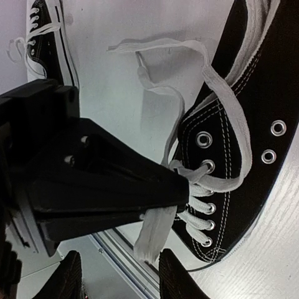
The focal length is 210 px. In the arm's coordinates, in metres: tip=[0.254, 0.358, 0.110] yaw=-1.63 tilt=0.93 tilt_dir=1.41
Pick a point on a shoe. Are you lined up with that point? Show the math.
Shoe: pixel (250, 124)
Spot straight below the gripper: (203, 205)
Gap right in the image: about 0.017 m
Gap up in the image: about 0.057 m
Image right, in the arm's axes = (cos(yaw), sin(yaw)) = (cos(-1.63), sin(-1.63)) = (-0.059, -0.998)
Image up, in the arm's axes = (-sin(yaw), cos(yaw)) = (0.998, -0.059)
Move = gap right * image right + gap up * image up = 0.017 * (-0.059, -0.998) + 0.057 * (0.998, -0.059) = (0.056, -0.020) m
New position = tip + move = (0.254, 0.358) + (0.056, -0.020) = (0.310, 0.338) m
Distance to move = sqrt(0.056^2 + (-0.020)^2) = 0.059 m
Lined up (within 0.02 m)? 0.059 >= 0.02, so no
